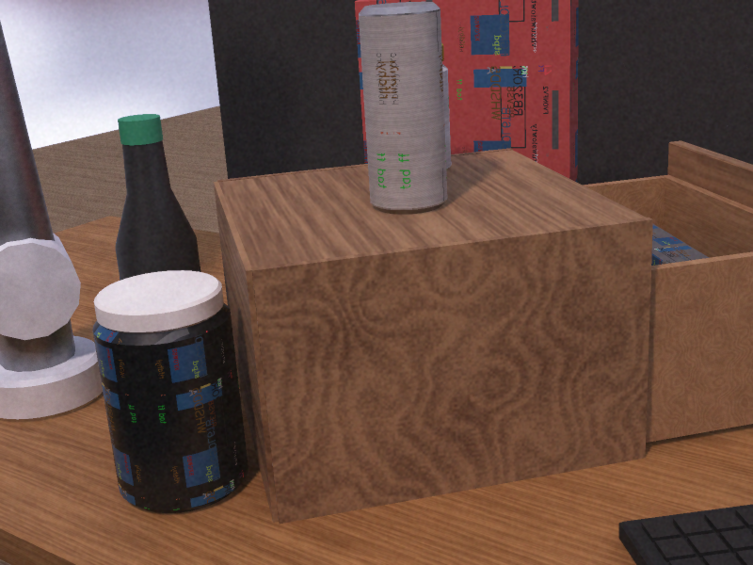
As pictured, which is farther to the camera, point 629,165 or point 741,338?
point 629,165

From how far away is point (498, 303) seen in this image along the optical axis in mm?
603

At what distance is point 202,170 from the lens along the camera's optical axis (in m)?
4.809

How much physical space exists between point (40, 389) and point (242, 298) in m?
0.236

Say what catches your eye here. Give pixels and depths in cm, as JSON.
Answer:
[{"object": "can", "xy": [404, 105], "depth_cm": 63.0}]

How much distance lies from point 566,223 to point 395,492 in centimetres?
20.2

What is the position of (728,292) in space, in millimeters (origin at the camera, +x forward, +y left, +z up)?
(651, -233, -7)

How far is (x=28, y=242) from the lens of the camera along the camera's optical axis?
741 mm

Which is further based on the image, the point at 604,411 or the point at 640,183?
the point at 640,183

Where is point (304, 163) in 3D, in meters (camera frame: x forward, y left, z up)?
(1.475, 0.108, 0.178)

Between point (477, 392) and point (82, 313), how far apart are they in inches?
20.97

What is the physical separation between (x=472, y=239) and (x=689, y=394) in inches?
7.86

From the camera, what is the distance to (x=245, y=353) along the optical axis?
0.671 metres

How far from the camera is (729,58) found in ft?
3.519

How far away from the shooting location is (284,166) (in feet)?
4.922

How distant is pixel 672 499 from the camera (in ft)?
2.016

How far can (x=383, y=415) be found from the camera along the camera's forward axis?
0.609 m

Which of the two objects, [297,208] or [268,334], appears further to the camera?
[297,208]
